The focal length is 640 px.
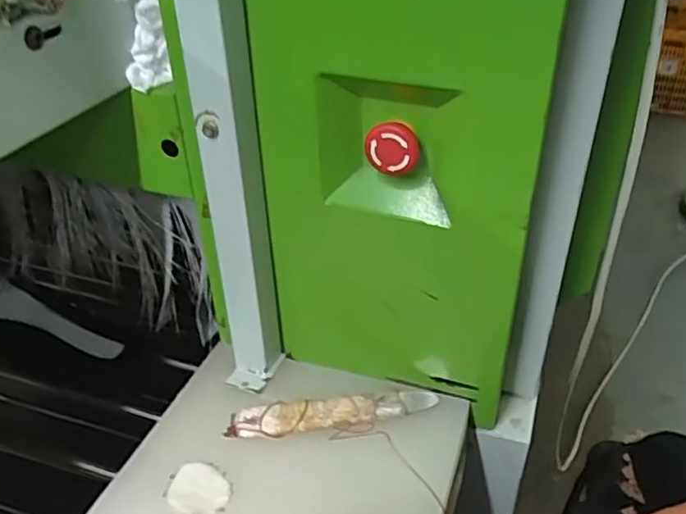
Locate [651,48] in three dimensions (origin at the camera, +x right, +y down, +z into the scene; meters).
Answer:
(0.222, -0.150, 0.440)

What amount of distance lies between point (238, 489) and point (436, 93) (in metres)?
0.314

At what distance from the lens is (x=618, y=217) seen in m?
0.555

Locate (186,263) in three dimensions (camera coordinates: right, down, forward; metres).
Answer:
(-0.143, 0.006, 0.602)

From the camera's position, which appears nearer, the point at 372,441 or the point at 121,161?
the point at 372,441

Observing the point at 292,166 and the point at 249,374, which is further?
the point at 249,374

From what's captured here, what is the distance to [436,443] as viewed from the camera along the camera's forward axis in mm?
514

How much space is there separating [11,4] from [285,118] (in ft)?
0.536

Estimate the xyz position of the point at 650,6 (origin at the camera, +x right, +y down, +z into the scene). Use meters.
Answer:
(0.206, -0.168, 0.409)

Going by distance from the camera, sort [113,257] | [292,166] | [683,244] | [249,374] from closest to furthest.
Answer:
1. [292,166]
2. [249,374]
3. [113,257]
4. [683,244]

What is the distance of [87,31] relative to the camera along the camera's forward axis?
0.426 meters

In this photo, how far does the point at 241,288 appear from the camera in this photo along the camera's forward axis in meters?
0.518

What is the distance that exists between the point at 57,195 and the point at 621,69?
48.0 cm

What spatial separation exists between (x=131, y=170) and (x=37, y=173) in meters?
0.114

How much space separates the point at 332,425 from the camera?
0.509m

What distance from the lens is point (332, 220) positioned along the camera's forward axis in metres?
0.480

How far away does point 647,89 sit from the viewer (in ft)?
1.536

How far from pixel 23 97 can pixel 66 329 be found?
1.010ft

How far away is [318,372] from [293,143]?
22.2cm

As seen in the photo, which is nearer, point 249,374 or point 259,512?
point 259,512

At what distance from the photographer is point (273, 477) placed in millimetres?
473

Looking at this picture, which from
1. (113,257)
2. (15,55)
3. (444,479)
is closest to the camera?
(15,55)

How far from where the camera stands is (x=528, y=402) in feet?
1.834
